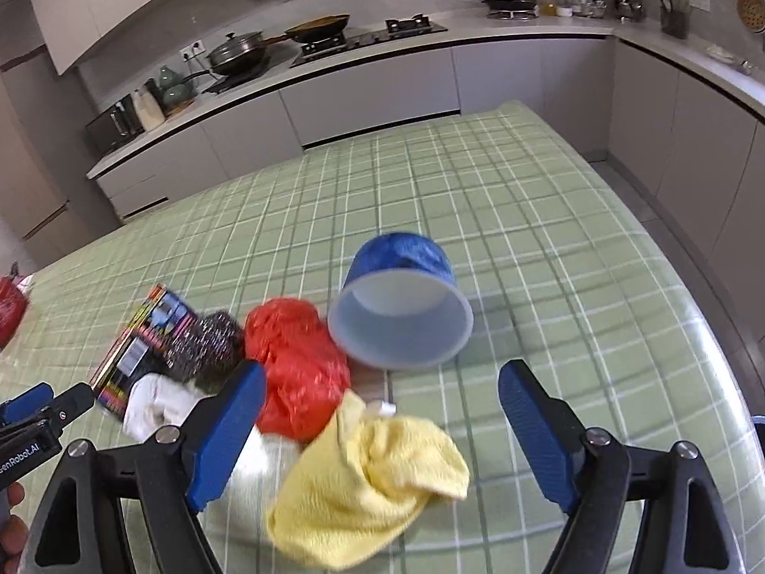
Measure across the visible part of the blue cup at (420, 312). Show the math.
Actual span ~ 7.8 cm
Edge pixels: (347, 277), (469, 336)
Span in pixels = sqrt((469 - 347)**2 + (336 - 277)**2) = 136 px
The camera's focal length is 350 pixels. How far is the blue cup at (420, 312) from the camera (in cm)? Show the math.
Distance = focal length * actual span / span in pixels = 350 * 7.8 / 136 = 20.1 cm
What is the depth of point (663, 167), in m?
1.132
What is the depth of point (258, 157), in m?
1.542
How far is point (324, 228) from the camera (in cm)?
34.2
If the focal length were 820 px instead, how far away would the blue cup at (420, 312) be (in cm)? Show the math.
Distance = focal length * actual span / span in pixels = 820 * 7.8 / 136 = 47.0 cm
